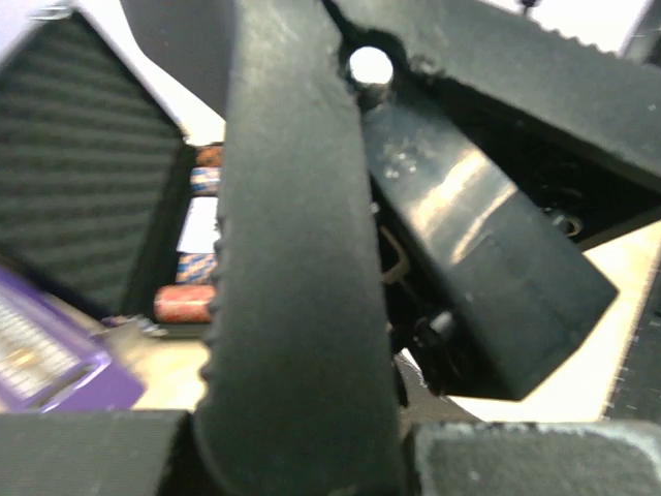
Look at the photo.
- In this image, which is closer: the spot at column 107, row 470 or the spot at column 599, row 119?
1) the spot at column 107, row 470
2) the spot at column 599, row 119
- 1
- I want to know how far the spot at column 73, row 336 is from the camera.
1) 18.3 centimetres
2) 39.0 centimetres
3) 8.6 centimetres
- 2
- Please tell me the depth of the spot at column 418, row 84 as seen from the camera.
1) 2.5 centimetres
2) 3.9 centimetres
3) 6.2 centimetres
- 3
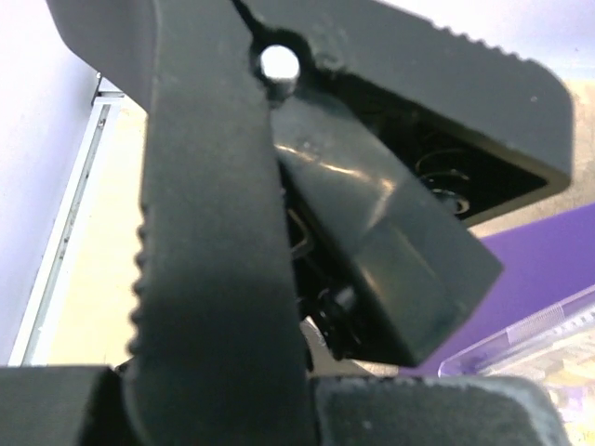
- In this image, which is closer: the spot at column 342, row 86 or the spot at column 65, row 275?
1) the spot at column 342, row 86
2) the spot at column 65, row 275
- 1
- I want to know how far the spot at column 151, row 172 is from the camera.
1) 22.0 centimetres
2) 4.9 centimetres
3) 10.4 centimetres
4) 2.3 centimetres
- 2
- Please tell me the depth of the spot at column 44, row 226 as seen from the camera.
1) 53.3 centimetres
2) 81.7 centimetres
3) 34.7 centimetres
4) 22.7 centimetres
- 3
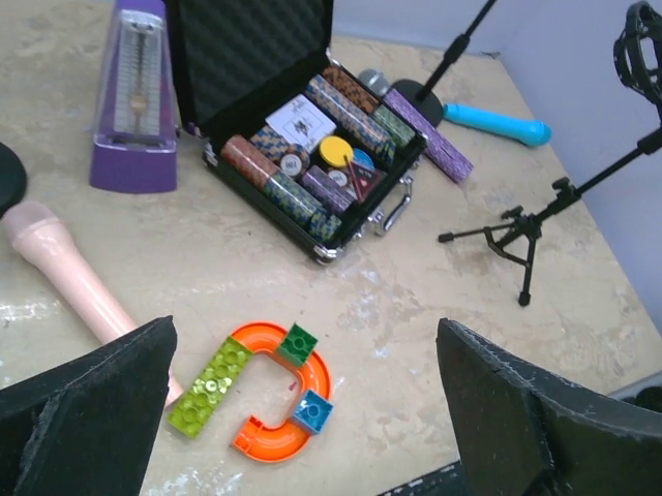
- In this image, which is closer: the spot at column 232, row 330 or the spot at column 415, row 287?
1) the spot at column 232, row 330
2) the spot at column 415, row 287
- 1
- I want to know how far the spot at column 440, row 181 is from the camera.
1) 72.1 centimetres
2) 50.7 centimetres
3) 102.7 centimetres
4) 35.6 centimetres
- 1
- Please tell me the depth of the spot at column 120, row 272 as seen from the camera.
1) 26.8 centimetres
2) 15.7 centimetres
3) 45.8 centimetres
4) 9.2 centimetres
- 3
